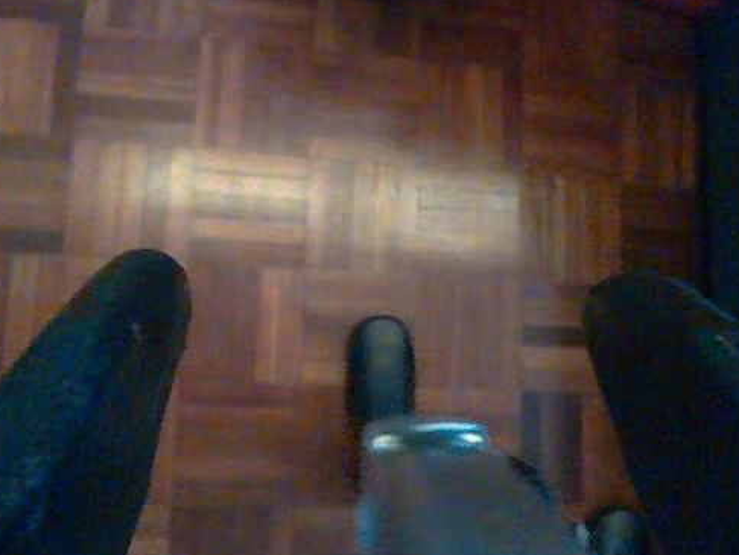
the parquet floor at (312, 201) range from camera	0.670 m
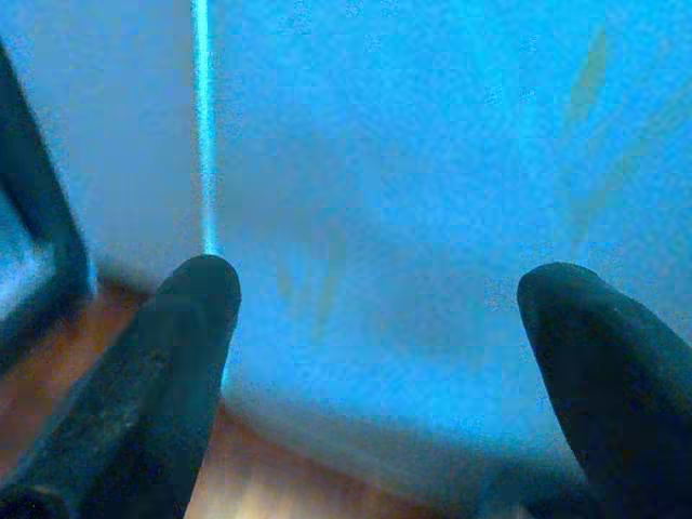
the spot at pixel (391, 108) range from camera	0.266 m
